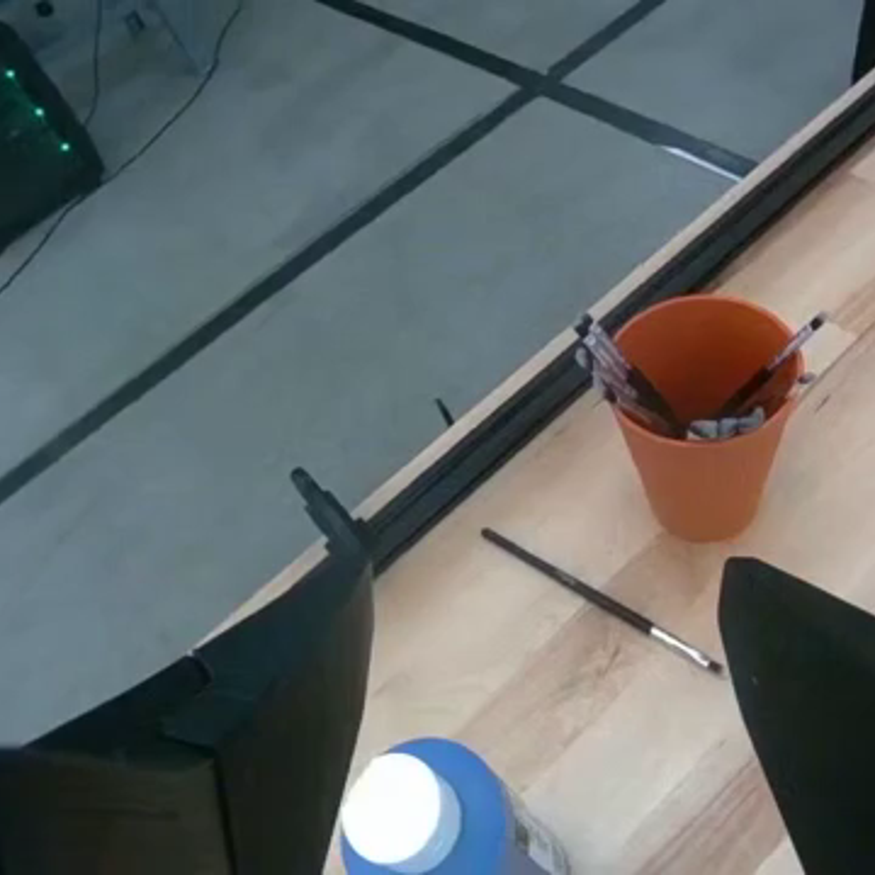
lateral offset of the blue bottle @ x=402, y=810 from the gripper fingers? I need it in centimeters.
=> 3.3 cm to the left
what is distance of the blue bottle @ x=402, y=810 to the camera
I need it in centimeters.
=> ~20.0 cm
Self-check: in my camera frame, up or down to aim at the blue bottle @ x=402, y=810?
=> Down
